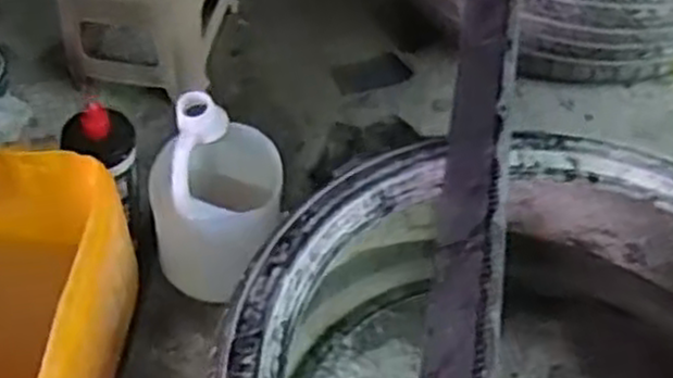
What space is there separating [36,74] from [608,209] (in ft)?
2.74

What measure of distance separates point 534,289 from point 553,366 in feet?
0.32

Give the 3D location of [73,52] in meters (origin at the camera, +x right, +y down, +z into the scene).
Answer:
(-0.385, -0.200, 1.179)

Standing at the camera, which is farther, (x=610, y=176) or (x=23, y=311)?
(x=23, y=311)

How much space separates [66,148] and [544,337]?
597mm

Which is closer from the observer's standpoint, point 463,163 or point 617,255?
point 463,163

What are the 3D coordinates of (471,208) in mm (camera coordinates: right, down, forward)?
(118, 16, 751)

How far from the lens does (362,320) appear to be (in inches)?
39.76

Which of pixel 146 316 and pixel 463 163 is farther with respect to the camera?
pixel 146 316

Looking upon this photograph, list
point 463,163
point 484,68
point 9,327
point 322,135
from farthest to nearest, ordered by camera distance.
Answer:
point 322,135 → point 9,327 → point 484,68 → point 463,163

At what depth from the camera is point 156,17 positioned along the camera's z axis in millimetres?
1151

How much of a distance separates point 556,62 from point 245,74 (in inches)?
18.29

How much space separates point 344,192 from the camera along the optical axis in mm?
829

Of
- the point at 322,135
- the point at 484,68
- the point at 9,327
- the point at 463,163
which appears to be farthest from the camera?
the point at 322,135

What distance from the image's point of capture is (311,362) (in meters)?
0.97

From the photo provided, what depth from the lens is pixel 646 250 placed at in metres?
1.01

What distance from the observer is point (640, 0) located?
1.16 m

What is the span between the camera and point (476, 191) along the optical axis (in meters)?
0.77

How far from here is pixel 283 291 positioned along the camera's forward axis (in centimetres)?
75.9

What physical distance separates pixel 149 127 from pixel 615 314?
67.4 centimetres

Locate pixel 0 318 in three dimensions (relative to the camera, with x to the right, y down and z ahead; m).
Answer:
(-0.403, 0.156, 0.967)

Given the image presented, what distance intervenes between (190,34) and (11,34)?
371 millimetres

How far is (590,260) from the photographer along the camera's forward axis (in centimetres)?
104.2
